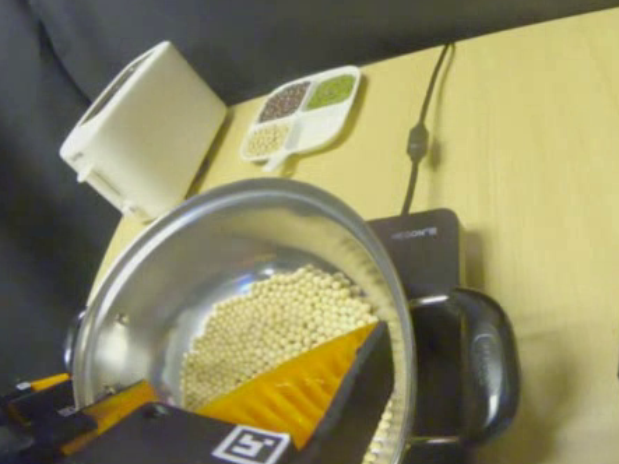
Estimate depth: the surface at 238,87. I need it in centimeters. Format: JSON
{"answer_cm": 63.1}
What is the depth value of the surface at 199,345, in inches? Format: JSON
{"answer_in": 12.4}
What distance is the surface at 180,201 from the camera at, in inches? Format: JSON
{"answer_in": 21.2}
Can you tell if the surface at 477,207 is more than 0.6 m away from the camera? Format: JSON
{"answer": false}
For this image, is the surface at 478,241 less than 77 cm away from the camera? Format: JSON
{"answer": true}
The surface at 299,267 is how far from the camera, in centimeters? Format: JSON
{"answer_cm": 29.5}
